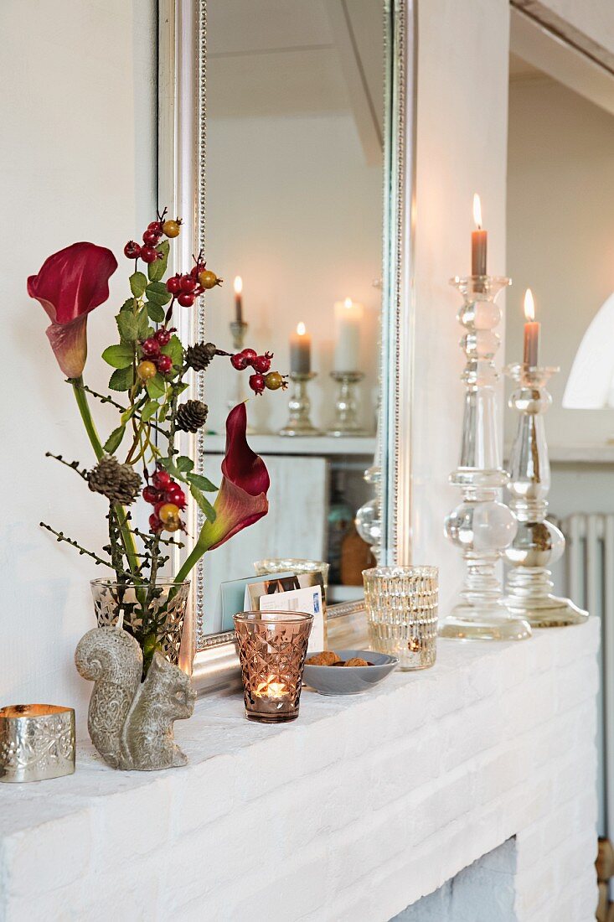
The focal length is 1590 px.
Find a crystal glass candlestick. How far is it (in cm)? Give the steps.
Location: (480, 478)
Endpoints: (477, 276), (483, 638)
Apparent size = sqrt((483 - 477)**2 + (638 - 276)**2) = 362 px
Real size ~ 40.9 cm
Distance from the camera = focal length * real size / apparent size = 1590 * 40.9 / 362 = 179.6 cm
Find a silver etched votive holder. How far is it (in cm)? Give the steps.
Location: (403, 613)
Endpoints: (394, 566), (414, 669)
Apparent size = sqrt((414 - 394)**2 + (669 - 566)**2) = 105 px
Real size ~ 10.6 cm
Distance from the camera = focal length * real size / apparent size = 1590 * 10.6 / 105 = 160.5 cm
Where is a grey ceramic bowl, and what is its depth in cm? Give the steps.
Location: (349, 673)
Endpoints: (303, 682), (397, 663)
Apparent size = sqrt((397 - 303)**2 + (682 - 663)**2) = 96 px
Real size ~ 8.9 cm
Distance from the camera = focal length * real size / apparent size = 1590 * 8.9 / 96 = 147.4 cm
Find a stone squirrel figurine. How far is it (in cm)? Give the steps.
Location: (131, 701)
Endpoints: (100, 629), (162, 767)
Apparent size = sqrt((162 - 100)**2 + (767 - 629)**2) = 151 px
Real size ~ 11.9 cm
Distance from the camera = focal length * real size / apparent size = 1590 * 11.9 / 151 = 125.3 cm
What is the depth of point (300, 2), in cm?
163.6
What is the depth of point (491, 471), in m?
1.788
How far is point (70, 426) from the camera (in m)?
1.337
